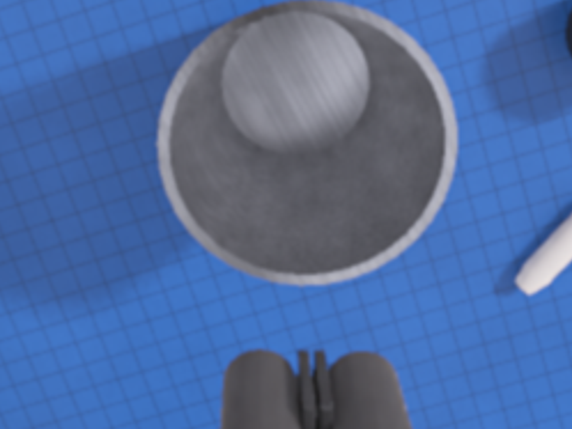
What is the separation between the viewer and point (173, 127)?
0.870 ft

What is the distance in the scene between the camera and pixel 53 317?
1.209ft

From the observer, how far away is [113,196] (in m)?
0.35

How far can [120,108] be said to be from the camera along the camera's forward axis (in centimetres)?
34.0

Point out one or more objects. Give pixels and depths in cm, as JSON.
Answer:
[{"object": "plug", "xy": [568, 239], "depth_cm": 35.3}, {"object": "cup", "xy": [306, 141], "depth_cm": 34.3}]

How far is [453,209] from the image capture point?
14.09 inches

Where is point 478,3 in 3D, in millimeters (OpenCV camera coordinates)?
(66, -73, 331)

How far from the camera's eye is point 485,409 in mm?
388

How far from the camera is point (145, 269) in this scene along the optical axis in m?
0.36

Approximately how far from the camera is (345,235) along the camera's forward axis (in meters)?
0.29
